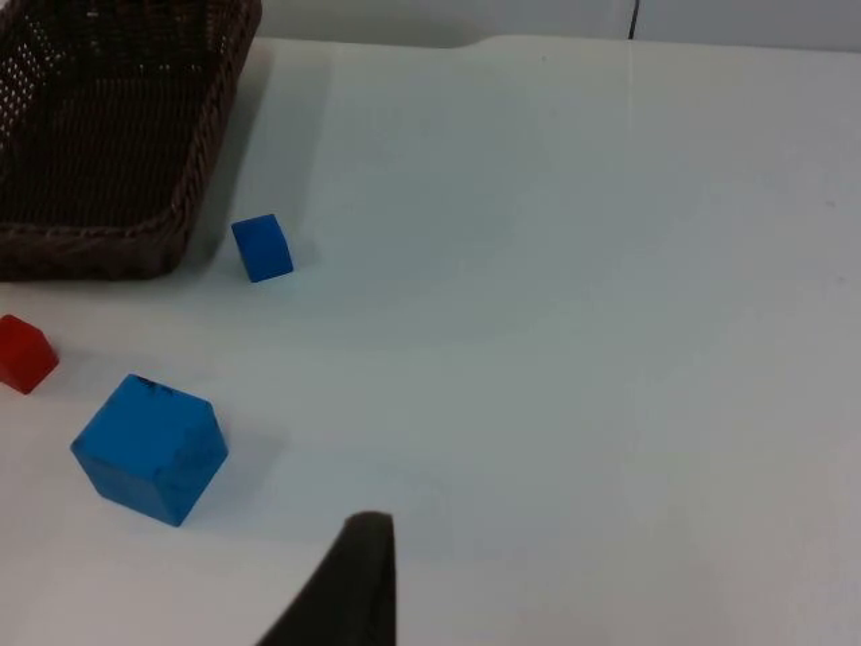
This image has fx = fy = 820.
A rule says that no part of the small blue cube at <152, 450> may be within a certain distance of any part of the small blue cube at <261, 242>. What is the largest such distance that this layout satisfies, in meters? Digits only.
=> 0.121
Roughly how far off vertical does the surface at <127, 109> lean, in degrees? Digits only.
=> 89
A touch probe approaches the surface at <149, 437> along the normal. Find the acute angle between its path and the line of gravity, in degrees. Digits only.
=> 2
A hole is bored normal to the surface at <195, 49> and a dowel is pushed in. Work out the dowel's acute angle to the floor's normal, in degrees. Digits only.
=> 82
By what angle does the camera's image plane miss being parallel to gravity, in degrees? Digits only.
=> 49
